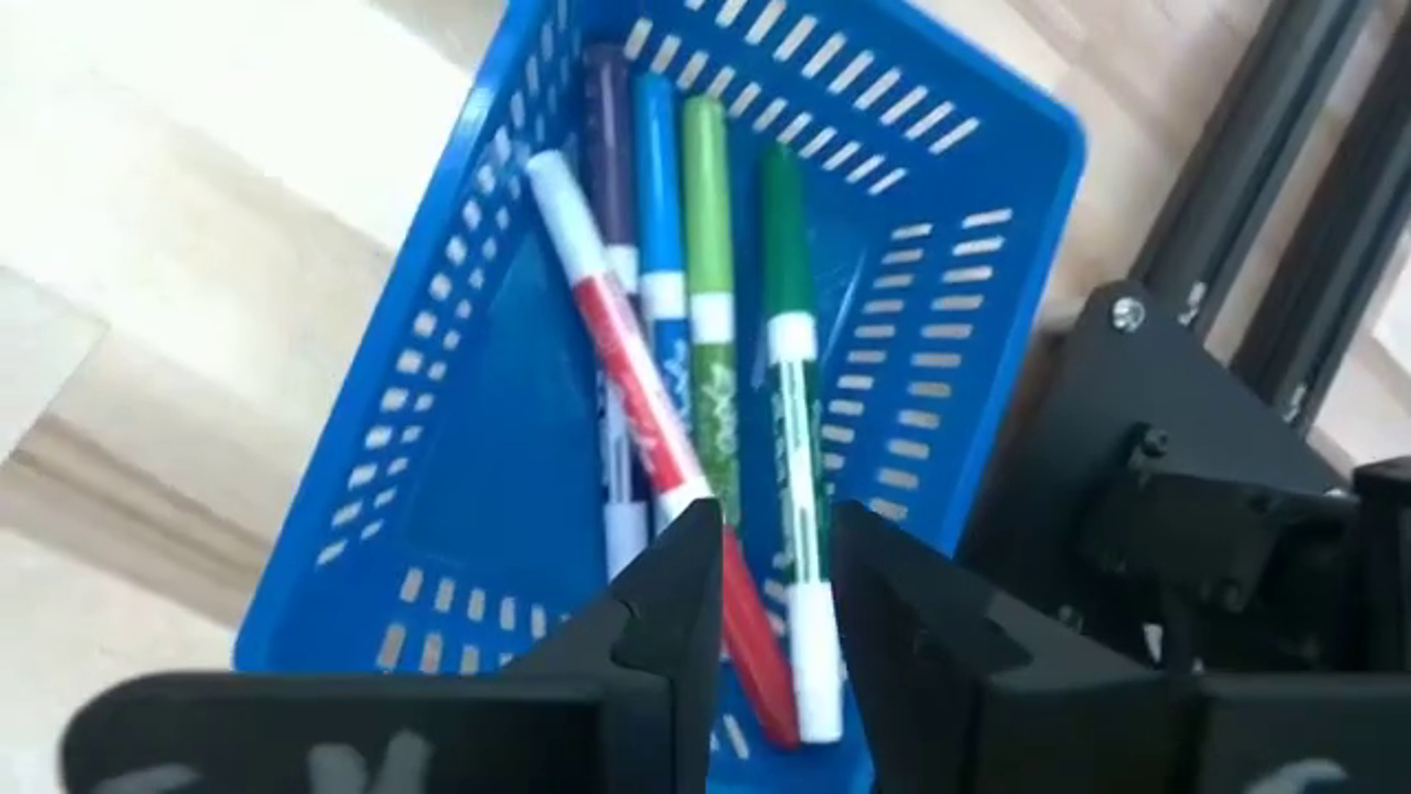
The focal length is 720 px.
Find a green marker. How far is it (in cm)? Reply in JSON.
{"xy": [816, 653], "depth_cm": 14.2}
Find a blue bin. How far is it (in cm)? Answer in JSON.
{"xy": [437, 552], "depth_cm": 16.3}
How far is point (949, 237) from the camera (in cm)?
17.3
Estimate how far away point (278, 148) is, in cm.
15.6
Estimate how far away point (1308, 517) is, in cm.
14.5
